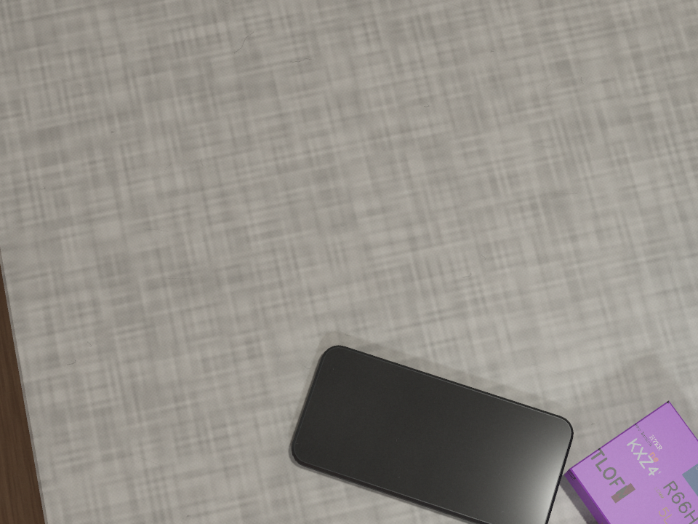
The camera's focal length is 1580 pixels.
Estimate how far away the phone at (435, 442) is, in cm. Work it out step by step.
Actual size: about 14.9 cm
Endpoints: (307, 401), (559, 483)
Size in pixels = sqrt((559 - 307)^2 + (483 - 401)^2) = 265 px
Distance from the camera = focal length * actual size / size in pixels = 1580 * 14.9 / 265 = 88.8 cm
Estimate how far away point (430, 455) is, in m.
0.886
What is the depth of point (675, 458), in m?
0.867
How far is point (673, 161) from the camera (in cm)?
94.2
